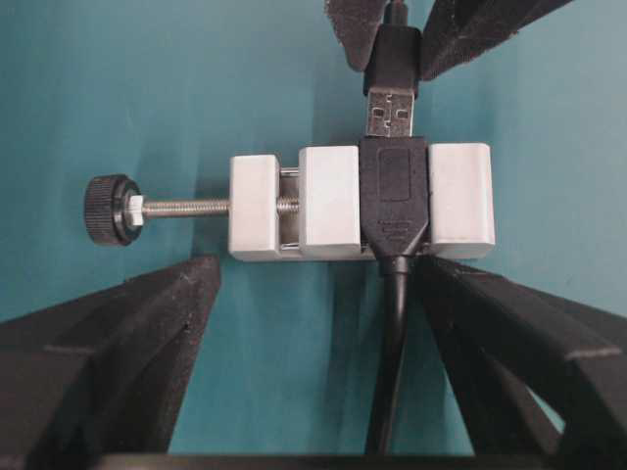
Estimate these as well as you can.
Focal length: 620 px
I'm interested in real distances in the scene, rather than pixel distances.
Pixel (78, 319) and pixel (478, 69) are 126 millimetres apart.
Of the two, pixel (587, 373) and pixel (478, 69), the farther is pixel (478, 69).
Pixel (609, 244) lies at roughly 162 millimetres from the camera.
